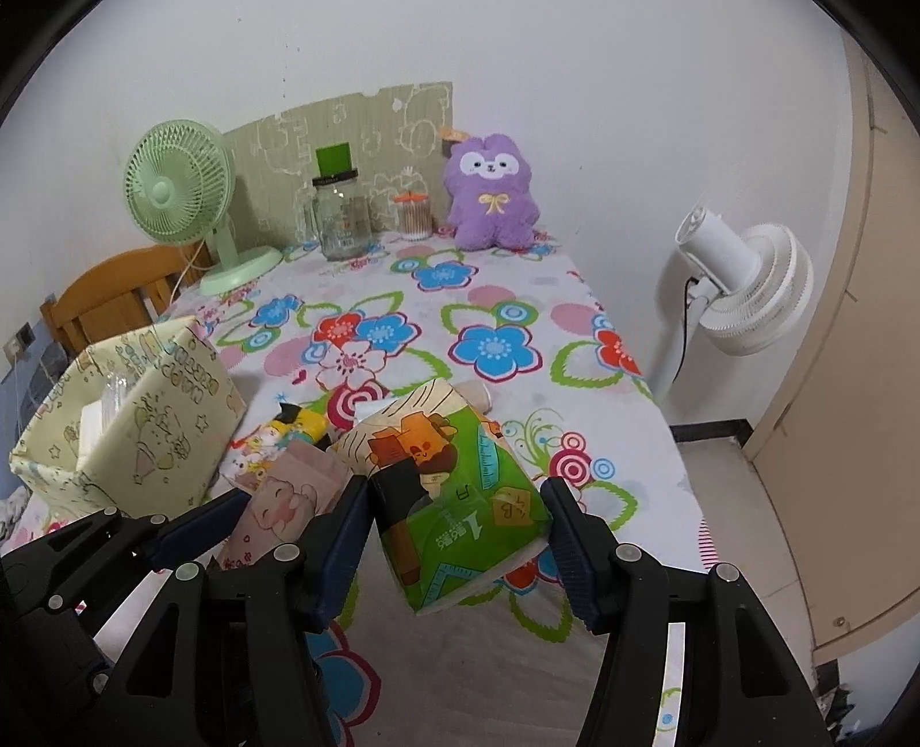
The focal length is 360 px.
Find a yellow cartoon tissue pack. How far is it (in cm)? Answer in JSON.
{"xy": [458, 512], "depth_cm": 10.4}
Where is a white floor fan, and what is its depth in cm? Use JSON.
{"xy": [752, 291], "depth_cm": 42.3}
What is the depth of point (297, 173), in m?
0.517
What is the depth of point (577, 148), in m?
0.492
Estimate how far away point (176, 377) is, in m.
0.179
